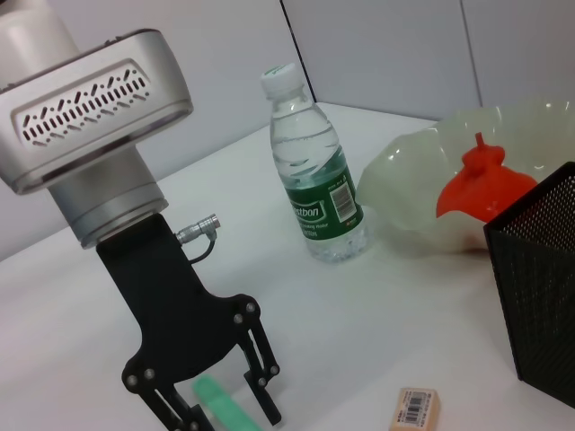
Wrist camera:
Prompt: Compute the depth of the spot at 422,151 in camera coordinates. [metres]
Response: Roughly 0.544 metres.

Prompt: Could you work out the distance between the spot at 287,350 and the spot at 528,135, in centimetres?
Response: Close to 30.3 centimetres.

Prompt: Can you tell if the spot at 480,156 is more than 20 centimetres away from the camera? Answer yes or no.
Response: yes

